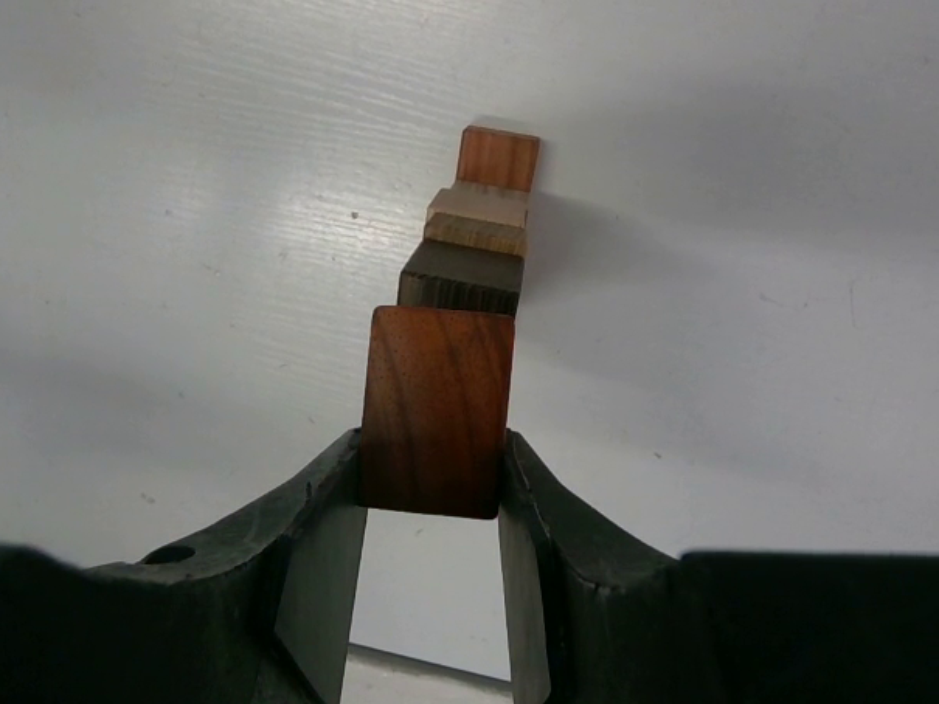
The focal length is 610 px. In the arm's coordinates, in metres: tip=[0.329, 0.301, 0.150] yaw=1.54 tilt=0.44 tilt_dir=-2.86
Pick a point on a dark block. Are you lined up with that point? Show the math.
Dark block: pixel (463, 279)
Going straight down, the gripper lands at: (432, 444)
Error right in the picture ≈ 0.005 m
Error up in the picture ≈ 0.036 m
Picture right, in the arm's axes = (cos(yaw), sin(yaw)) = (cos(1.54), sin(1.54)) = (0.031, 1.000)
Picture up, in the arm's axes = (-sin(yaw), cos(yaw)) = (-1.000, 0.031)
Move = error right × picture right + error up × picture up = 0.005 × (0.031, 1.000) + 0.036 × (-1.000, 0.031) = (-0.036, 0.006) m
Target = tip + move = (0.329, 0.301) + (-0.036, 0.006) = (0.293, 0.307) m
Distance to move = √((-0.036)² + 0.006²) = 0.036 m
Lined up (within 0.02 m)? 0.036 ≥ 0.02, so no
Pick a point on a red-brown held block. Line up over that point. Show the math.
Red-brown held block: pixel (440, 407)
Going straight down, the gripper lands at: (432, 444)
Error right in the picture ≈ 0.004 m
Error up in the picture ≈ 0.018 m
Picture right, in the arm's axes = (cos(yaw), sin(yaw)) = (cos(1.54), sin(1.54)) = (0.031, 1.000)
Picture up, in the arm's axes = (-sin(yaw), cos(yaw)) = (-1.000, 0.031)
Move = error right × picture right + error up × picture up = 0.004 × (0.031, 1.000) + 0.018 × (-1.000, 0.031) = (-0.018, 0.005) m
Target = tip + move = (0.329, 0.301) + (-0.018, 0.005) = (0.311, 0.306) m
Distance to move = √((-0.018)² + 0.005²) = 0.019 m
Lined up to begin with (within 0.02 m)? 0.019 < 0.02, so yes
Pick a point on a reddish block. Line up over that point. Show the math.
Reddish block: pixel (498, 157)
Going straight down, the gripper lands at: (432, 444)
Error right in the picture ≈ 0.003 m
Error up in the picture ≈ 0.051 m
Picture right, in the arm's axes = (cos(yaw), sin(yaw)) = (cos(1.54), sin(1.54)) = (0.031, 1.000)
Picture up, in the arm's axes = (-sin(yaw), cos(yaw)) = (-1.000, 0.031)
Move = error right × picture right + error up × picture up = 0.003 × (0.031, 1.000) + 0.051 × (-1.000, 0.031) = (-0.051, 0.005) m
Target = tip + move = (0.329, 0.301) + (-0.051, 0.005) = (0.278, 0.306) m
Distance to move = √((-0.051)² + 0.005²) = 0.051 m
Lined up to begin with (within 0.02 m)? 0.051 ≥ 0.02, so no
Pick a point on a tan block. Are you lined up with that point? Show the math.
Tan block: pixel (480, 213)
Going straight down, the gripper lands at: (432, 444)
Error right in the picture ≈ 0.003 m
Error up in the picture ≈ 0.041 m
Picture right, in the arm's axes = (cos(yaw), sin(yaw)) = (cos(1.54), sin(1.54)) = (0.031, 1.000)
Picture up, in the arm's axes = (-sin(yaw), cos(yaw)) = (-1.000, 0.031)
Move = error right × picture right + error up × picture up = 0.003 × (0.031, 1.000) + 0.041 × (-1.000, 0.031) = (-0.041, 0.004) m
Target = tip + move = (0.329, 0.301) + (-0.041, 0.004) = (0.288, 0.305) m
Distance to move = √((-0.041)² + 0.004²) = 0.041 m
Lined up (within 0.02 m)? 0.041 ≥ 0.02, so no
